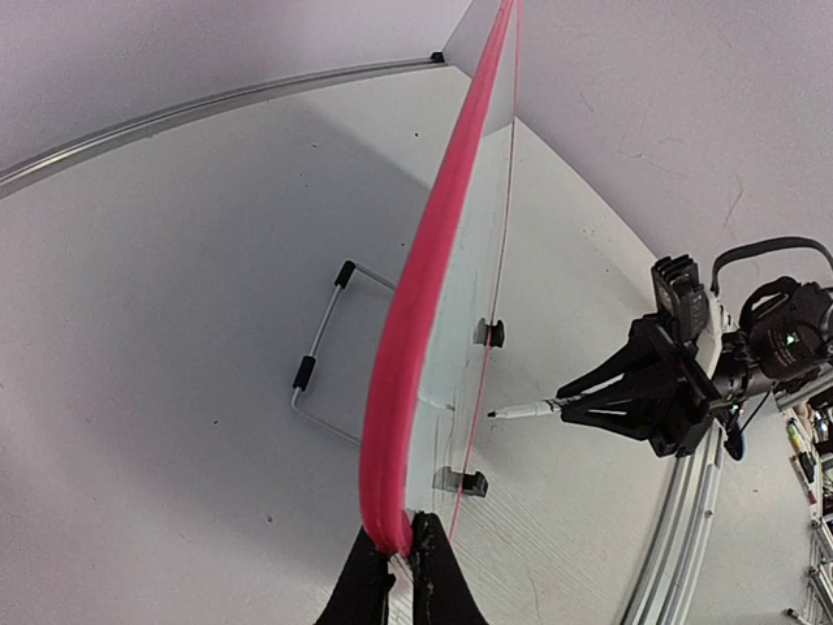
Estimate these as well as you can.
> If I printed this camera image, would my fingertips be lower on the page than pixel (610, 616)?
No.
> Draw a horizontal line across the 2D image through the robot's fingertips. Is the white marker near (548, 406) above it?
Yes.
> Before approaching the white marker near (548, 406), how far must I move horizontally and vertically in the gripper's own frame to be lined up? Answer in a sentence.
Aligning the claw with the white marker near (548, 406) in the tool frame takes 9.7cm to the right and 10.0cm down.
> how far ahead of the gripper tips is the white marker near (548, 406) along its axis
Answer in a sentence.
In the pointing direction, the distance still to close between the jaws and the white marker near (548, 406) is 16.8cm.
